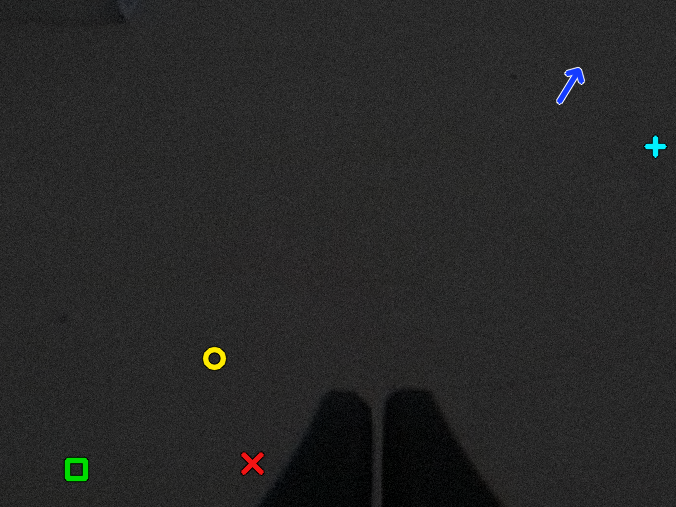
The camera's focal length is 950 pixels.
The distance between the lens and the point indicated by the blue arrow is 52 centimeters.
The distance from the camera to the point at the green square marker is 34 centimeters.
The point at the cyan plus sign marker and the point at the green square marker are 30 centimeters apart.
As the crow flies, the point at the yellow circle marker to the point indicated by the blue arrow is 27 centimeters.
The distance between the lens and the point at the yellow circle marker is 37 centimeters.
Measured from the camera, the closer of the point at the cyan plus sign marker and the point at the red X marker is the point at the red X marker.
